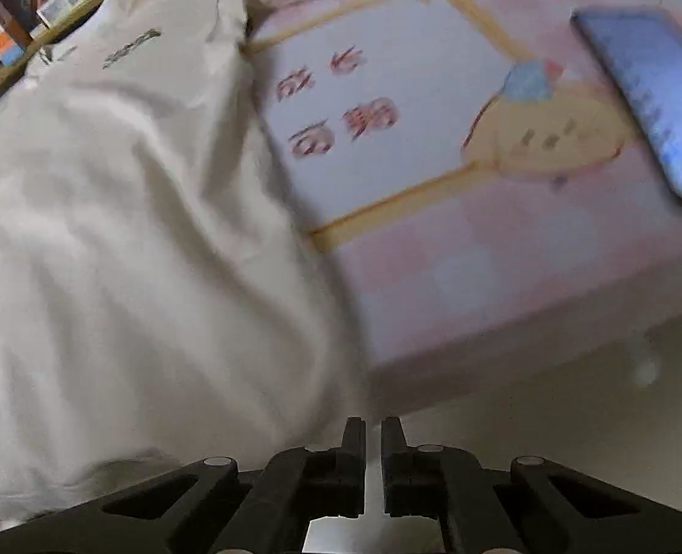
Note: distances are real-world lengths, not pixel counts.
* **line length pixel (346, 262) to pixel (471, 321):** 60 millimeters
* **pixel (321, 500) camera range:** 87 millimeters
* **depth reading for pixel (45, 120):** 409 millimeters
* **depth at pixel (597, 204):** 174 millimeters
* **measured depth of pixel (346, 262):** 200 millimeters
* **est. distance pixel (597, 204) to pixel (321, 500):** 164 millimeters
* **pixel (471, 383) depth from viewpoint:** 184 millimeters
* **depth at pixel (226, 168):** 250 millimeters
